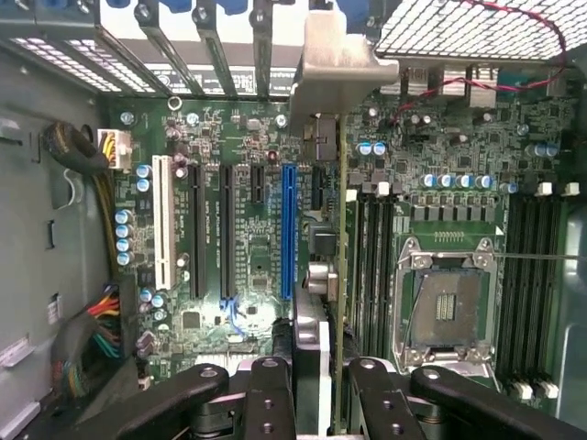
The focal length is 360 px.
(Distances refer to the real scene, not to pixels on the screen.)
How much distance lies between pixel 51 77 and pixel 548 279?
34.0cm

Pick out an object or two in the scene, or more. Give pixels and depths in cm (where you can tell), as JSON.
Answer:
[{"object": "open processor socket", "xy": [449, 308], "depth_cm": 26.3}, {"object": "gpu", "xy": [337, 274]}]

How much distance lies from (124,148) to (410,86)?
7.15 inches

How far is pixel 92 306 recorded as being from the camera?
202mm

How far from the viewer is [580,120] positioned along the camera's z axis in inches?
9.94

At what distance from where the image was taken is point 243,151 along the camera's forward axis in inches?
9.47

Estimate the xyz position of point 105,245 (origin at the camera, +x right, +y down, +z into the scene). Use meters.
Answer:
(-0.124, 0.014, 0.238)

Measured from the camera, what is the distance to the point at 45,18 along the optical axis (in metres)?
0.124

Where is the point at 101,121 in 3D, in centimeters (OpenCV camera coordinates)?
(-12.3, -6.6, 23.0)

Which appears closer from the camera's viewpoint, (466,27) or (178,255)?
(466,27)

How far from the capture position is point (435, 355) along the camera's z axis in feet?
0.854

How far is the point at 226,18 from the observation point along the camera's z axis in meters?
0.129

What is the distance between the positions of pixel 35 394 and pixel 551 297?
1.077 ft

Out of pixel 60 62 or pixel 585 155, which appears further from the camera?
pixel 585 155

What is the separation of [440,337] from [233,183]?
0.608 feet

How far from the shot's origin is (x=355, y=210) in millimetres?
238

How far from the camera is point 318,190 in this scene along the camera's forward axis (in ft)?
0.786

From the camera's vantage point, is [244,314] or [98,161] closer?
[98,161]
